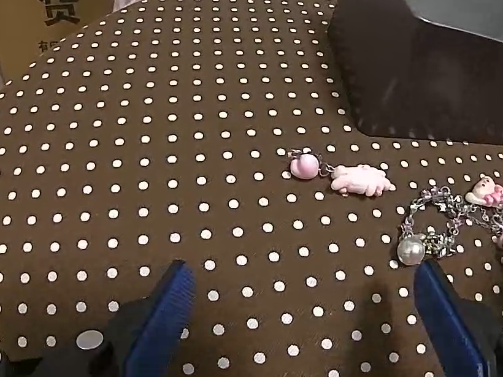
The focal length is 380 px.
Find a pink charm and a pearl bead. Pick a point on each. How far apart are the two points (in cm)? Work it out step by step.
Pink charm: at (361, 179), depth: about 15.8 cm
Pearl bead: at (409, 248), depth: about 14.3 cm
Gap in the image plane: about 3.2 cm
Depth gap = 15.8 - 14.3 = 1.5 cm
Straight-line distance = sqrt(gap in the image plane^2 + depth gap^2) = sqrt(3.2^2 + 1.5^2) = 3.5 cm
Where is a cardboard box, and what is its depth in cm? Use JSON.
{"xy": [34, 4], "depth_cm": 59.6}
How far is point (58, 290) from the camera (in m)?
0.107
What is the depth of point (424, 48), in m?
0.145
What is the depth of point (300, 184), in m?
0.159
